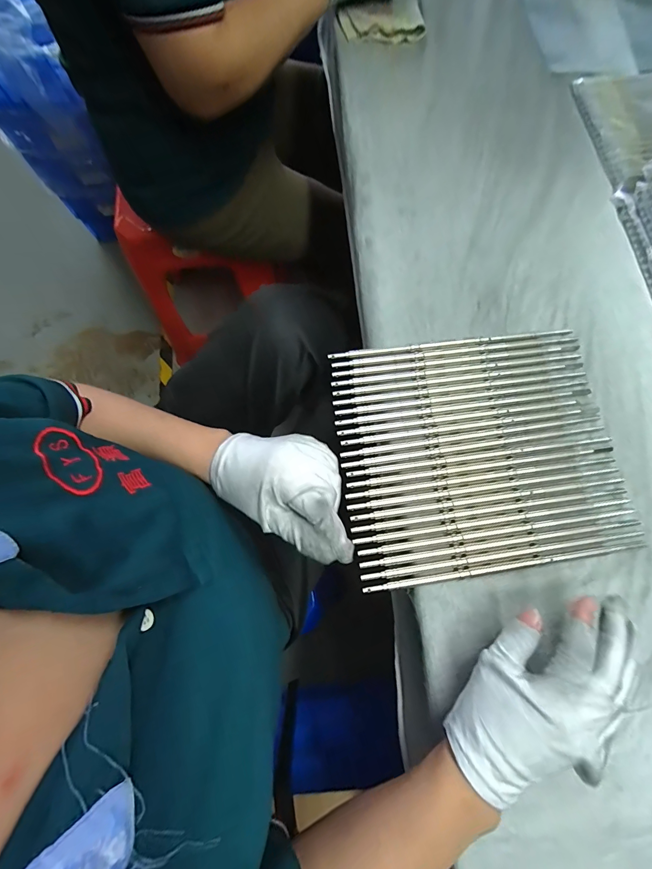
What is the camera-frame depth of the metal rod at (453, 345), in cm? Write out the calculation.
Edges: (329, 357), (574, 336)
True size across the view ~ 25.3 cm
Size in the image = sqrt((574 - 329)**2 + (357 - 336)**2) = 246 px
Focal length ~ 350 px
Depth = focal length * true size / size in the image = 350 * 25.3 / 246 = 36.0 cm
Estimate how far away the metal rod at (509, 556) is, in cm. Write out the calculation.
Edges: (357, 561), (641, 547)
True size across the view ~ 25.0 cm
Size in the image = sqrt((641 - 357)**2 + (561 - 547)**2) = 284 px
Depth = focal length * true size / size in the image = 350 * 25.0 / 284 = 30.8 cm
